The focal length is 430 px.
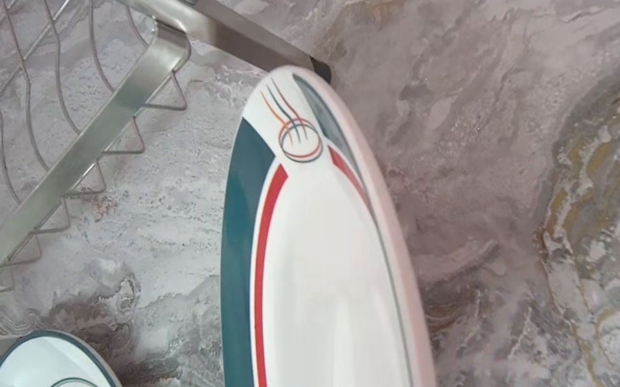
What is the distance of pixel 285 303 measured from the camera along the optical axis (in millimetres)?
183

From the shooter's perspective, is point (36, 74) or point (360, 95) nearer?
point (360, 95)

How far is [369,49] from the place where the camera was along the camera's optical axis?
0.224 meters

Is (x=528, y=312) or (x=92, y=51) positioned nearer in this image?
(x=528, y=312)

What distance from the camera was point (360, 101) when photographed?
0.225m

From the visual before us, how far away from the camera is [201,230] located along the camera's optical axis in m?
0.293

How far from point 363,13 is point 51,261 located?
30.6cm

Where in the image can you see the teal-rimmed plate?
[334, 349]

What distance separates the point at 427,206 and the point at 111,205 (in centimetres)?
24.1

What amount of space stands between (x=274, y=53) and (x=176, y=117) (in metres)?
0.123

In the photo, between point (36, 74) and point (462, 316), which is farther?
point (36, 74)

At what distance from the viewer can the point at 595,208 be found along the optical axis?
0.150 metres

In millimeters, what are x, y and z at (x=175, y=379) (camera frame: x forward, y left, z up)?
(299, 79, -111)

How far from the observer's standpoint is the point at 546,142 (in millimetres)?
164

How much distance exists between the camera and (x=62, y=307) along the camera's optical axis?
38.4 centimetres

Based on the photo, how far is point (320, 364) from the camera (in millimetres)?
165

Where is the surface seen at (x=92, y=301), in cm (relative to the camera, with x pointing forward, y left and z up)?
(36.1, 14.7, -7.4)

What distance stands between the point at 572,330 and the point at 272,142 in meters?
0.138
